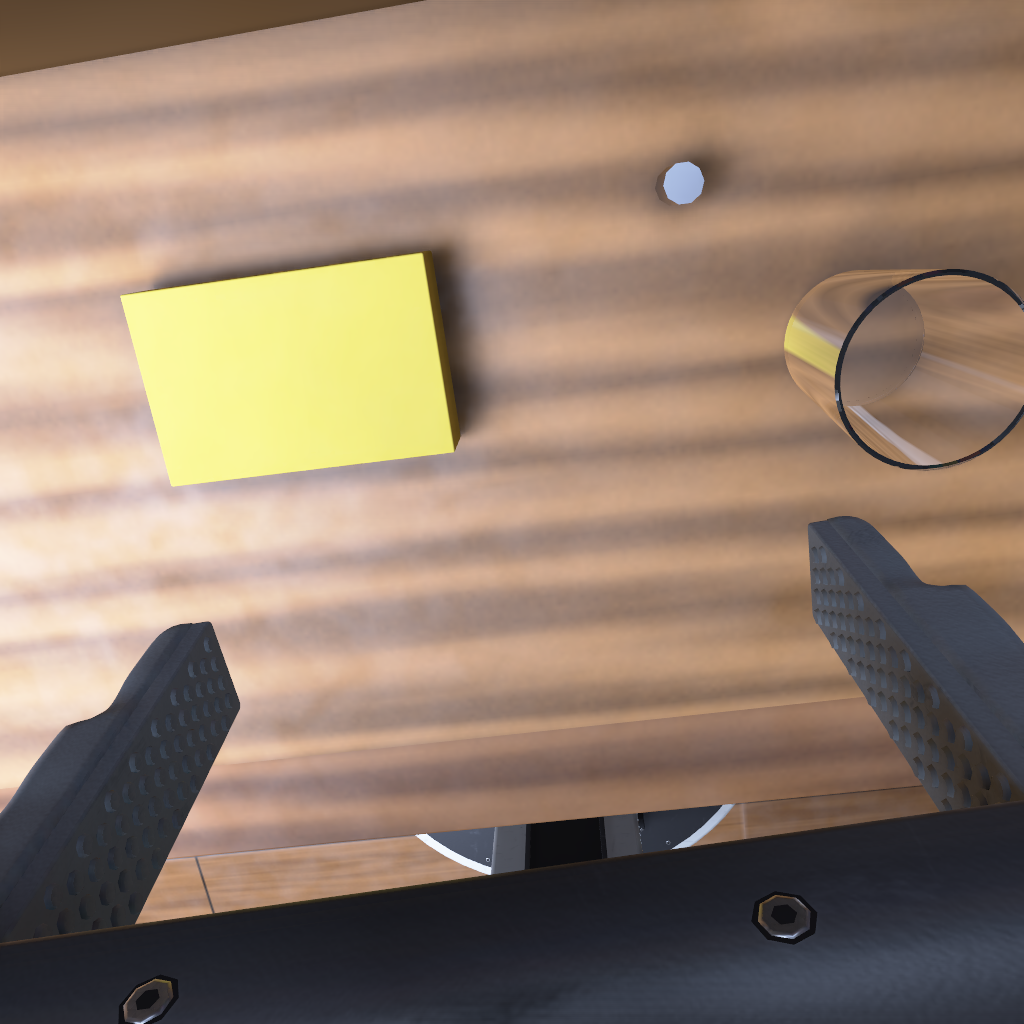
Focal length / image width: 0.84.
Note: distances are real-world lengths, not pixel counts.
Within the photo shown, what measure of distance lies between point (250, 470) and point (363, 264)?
0.343ft

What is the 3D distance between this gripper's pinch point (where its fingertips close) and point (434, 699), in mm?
302

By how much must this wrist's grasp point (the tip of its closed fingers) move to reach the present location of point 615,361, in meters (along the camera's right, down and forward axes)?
(0.047, -0.088, 0.230)

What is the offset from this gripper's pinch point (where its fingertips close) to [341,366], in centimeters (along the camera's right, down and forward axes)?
(-7.3, -8.2, 20.7)

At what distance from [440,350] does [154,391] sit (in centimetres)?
12.6

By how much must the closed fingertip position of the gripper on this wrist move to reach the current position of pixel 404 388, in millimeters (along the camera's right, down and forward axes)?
(-46, -73, 209)

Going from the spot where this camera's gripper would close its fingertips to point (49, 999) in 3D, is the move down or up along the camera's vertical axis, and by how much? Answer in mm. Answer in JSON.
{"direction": "down", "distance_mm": 20}

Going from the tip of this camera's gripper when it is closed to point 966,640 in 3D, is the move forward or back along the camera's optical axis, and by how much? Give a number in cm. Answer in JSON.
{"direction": "back", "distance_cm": 5.0}

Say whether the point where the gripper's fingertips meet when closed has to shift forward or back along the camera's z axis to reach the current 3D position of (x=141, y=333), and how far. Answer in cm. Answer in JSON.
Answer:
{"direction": "forward", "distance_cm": 20.6}

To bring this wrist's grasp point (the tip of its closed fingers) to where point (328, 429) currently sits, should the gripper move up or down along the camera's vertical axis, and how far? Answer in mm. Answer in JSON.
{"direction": "up", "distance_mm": 56}

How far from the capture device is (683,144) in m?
0.364

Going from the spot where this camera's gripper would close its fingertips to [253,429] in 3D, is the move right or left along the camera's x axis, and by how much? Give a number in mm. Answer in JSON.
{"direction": "left", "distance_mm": 113}

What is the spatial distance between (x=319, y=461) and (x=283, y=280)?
0.078 metres

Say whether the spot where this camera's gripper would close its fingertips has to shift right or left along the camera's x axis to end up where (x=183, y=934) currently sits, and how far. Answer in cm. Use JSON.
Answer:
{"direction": "left", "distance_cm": 2.8}

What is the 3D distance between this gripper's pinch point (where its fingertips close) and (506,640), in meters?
0.280

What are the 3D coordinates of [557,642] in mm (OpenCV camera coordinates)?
(23, 66, 440)

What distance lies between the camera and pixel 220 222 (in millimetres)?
381

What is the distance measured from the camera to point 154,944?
0.075 m

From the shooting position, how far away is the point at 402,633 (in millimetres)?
441

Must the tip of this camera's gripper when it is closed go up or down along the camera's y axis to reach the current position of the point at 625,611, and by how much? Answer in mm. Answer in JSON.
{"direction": "down", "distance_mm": 30}
